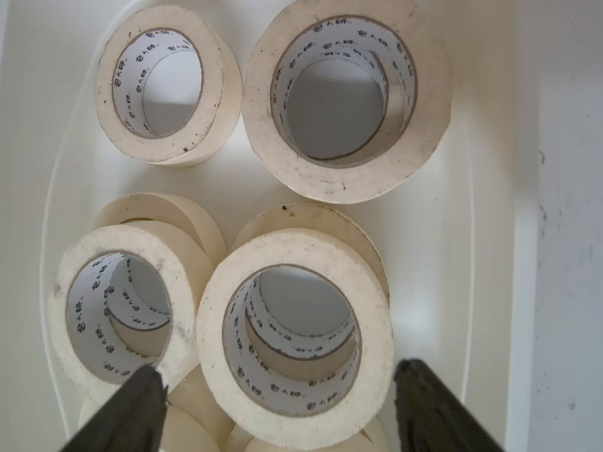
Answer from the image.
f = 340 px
Which sideways direction, as seen in the image, moves the gripper toward the art tape roll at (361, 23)? Answer: right
Which vertical direction in the image should the gripper move in to line up with the art tape roll? Answer: up
